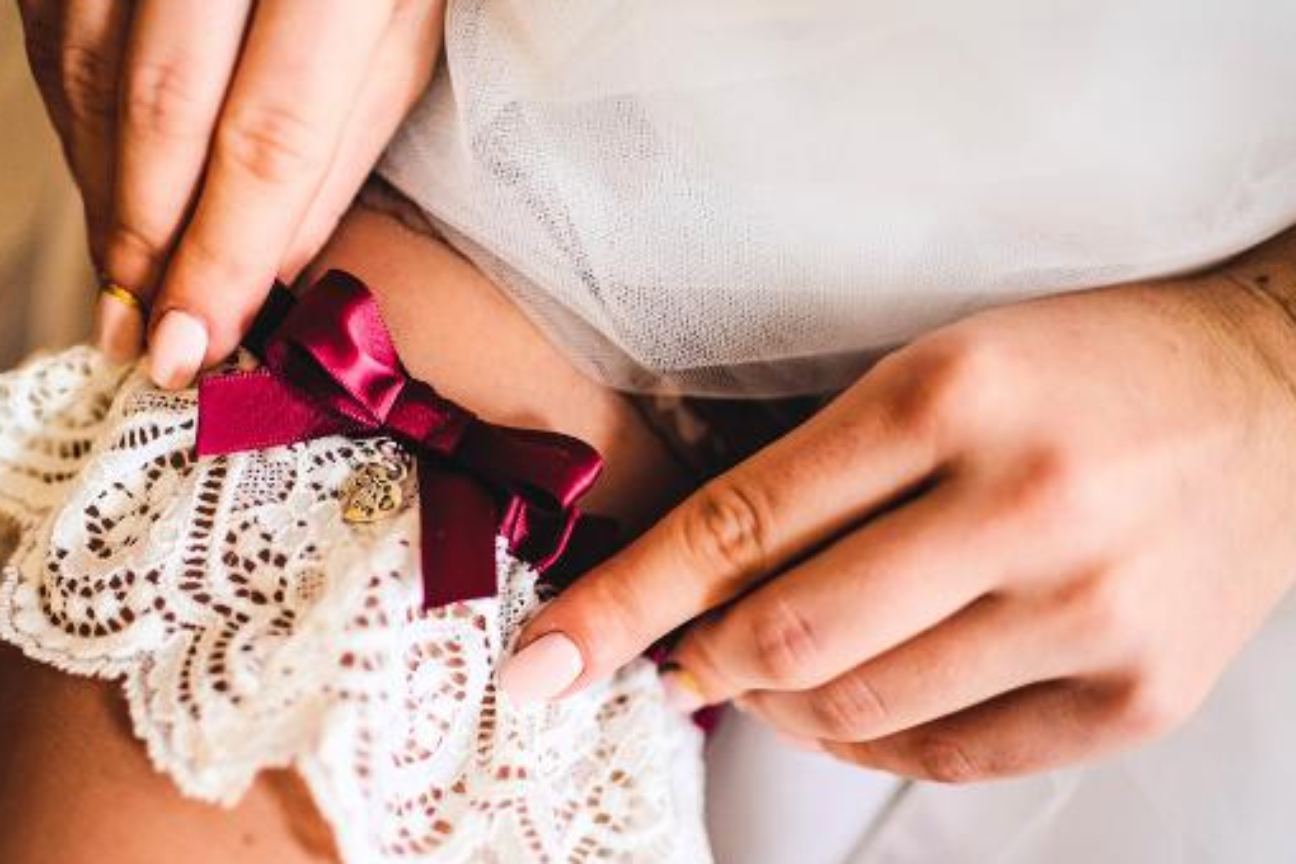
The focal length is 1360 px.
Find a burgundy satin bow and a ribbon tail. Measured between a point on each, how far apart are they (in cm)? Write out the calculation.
Burgundy satin bow: pixel (395, 405), depth: about 24.6 cm
Ribbon tail: pixel (456, 537), depth: about 23.5 cm
Gap in the image plane: about 2.5 cm
Depth gap = 24.6 - 23.5 = 1.1 cm
Total distance = sqrt(gap in the image plane^2 + depth gap^2) = sqrt(2.5^2 + 1.1^2) = 2.7 cm
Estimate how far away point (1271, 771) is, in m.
0.304
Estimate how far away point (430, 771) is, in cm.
23.2
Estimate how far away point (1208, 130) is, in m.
0.232
